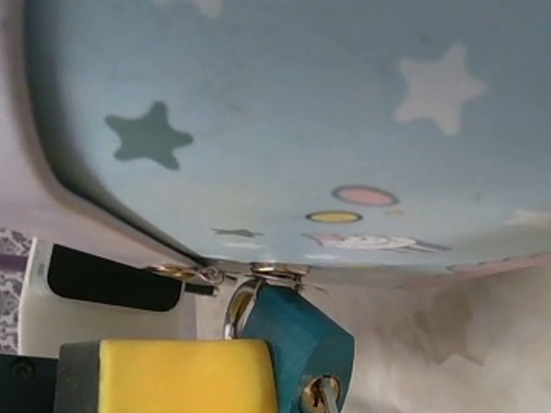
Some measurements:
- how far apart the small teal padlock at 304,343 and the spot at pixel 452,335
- 0.118 m
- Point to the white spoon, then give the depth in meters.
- I can't tell, because I don't see any white spoon.
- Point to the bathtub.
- I can't see the bathtub here.
